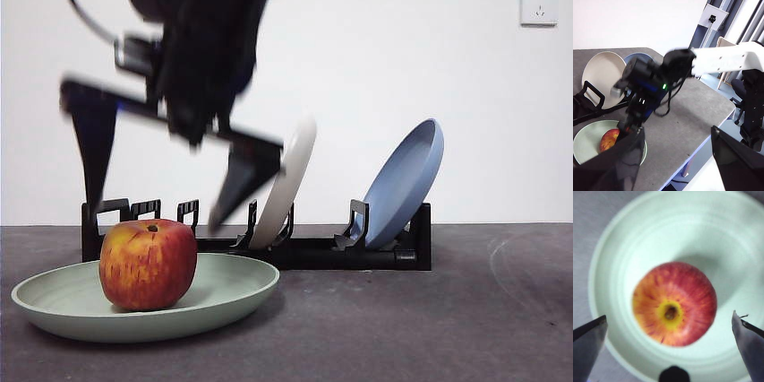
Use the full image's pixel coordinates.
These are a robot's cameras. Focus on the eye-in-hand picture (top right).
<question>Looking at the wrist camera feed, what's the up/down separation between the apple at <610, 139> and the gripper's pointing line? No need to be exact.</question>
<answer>22cm down</answer>
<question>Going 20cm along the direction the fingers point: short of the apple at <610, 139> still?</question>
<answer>yes</answer>
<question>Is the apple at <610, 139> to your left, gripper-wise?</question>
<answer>yes</answer>
